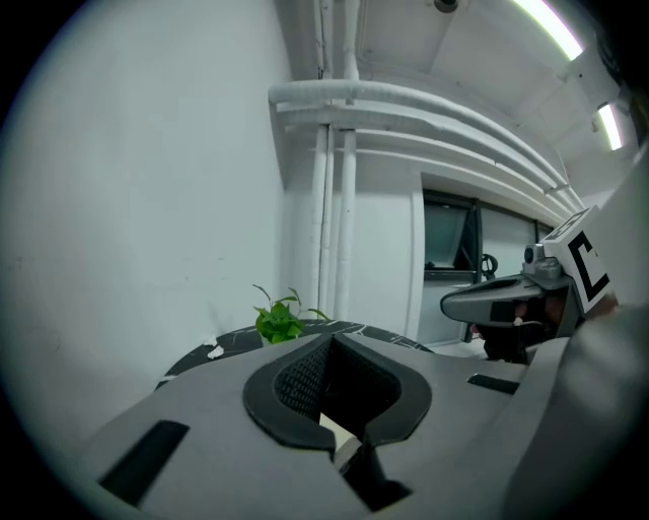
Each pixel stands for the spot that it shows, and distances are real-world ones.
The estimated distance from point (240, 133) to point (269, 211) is 18.6 in.
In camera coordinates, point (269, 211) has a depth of 35.7 in.
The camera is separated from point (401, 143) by 40.5 in.
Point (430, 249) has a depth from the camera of 60.7 in.
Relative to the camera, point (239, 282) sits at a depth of 25.4 in.
